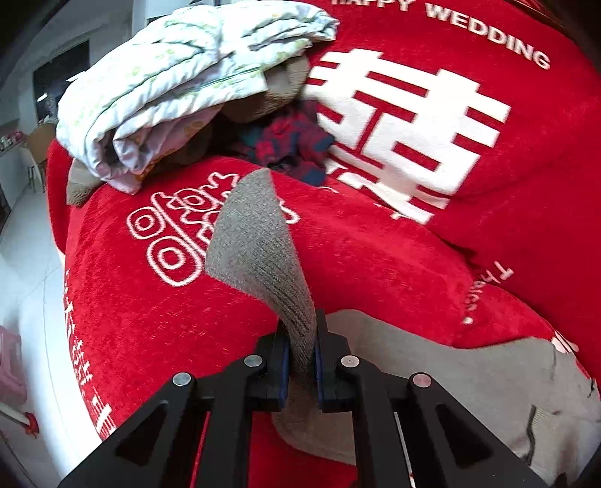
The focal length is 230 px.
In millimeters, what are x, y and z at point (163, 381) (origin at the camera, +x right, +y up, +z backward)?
(-103, -93, -131)

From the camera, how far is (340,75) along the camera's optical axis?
1.071 ft

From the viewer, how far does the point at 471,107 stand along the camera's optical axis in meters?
0.219

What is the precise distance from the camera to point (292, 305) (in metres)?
0.097

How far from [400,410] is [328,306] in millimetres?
134

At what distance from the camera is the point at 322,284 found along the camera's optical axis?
21.1 centimetres

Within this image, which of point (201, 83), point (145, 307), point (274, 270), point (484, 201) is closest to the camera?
point (274, 270)

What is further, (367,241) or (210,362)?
(367,241)

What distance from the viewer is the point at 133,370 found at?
0.131 m

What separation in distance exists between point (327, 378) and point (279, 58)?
43.1 centimetres

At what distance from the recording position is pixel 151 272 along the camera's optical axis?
0.192 m

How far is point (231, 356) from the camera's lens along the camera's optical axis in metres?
0.155

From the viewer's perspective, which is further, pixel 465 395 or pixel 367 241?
pixel 367 241

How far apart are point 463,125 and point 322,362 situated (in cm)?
35.8

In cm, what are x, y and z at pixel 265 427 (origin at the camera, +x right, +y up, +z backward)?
(-2.5, -11.5, -12.4)

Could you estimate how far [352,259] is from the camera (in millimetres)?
235

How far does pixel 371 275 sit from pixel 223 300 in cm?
14.3
